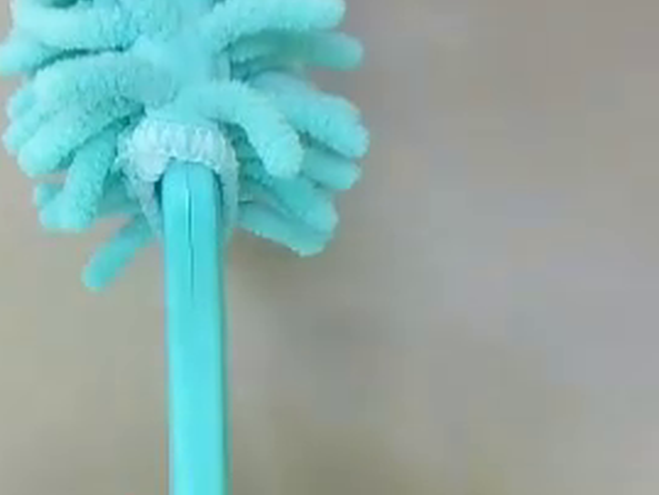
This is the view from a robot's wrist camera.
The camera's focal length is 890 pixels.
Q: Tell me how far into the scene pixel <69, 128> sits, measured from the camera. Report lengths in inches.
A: 5.4 inches
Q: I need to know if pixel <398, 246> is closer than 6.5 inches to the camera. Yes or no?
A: No
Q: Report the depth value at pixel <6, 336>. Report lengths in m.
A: 0.339 metres
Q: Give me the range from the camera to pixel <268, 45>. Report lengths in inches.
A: 5.8 inches
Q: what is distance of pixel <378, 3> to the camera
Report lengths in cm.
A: 33.8 centimetres
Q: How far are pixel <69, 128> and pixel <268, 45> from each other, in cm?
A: 3.6 centimetres
